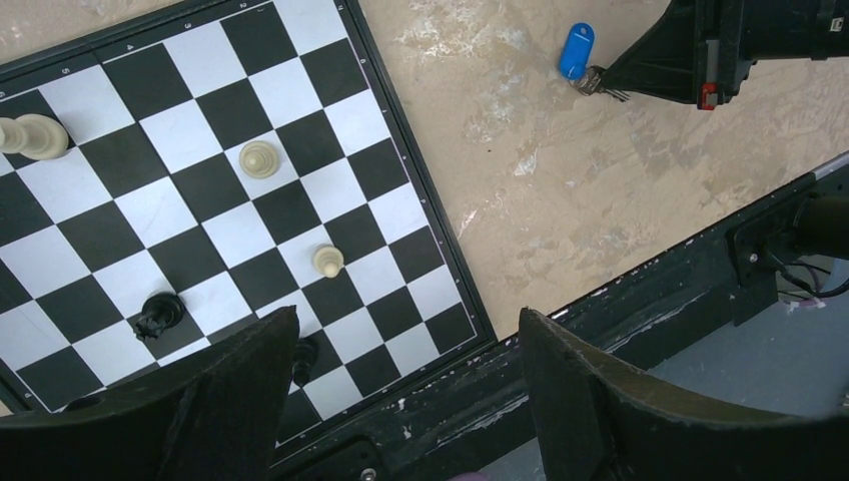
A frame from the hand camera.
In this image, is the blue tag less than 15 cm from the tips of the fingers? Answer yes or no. No.
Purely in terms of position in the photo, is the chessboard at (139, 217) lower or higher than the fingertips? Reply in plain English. In the photo, the chessboard at (139, 217) appears higher than the fingertips.
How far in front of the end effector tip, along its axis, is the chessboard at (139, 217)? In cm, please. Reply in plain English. 11.6 cm forward.
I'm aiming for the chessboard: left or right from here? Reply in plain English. Looks like left.
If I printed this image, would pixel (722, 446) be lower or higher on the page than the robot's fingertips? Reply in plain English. Pixel (722, 446) is lower in the image.
